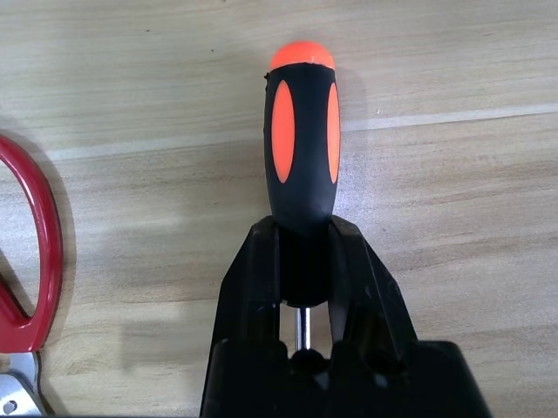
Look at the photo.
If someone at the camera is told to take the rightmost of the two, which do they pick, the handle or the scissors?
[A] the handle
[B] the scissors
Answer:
[A]
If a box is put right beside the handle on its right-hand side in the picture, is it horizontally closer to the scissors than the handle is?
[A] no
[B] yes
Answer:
[A]
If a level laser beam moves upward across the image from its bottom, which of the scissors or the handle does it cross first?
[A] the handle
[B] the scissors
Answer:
[B]
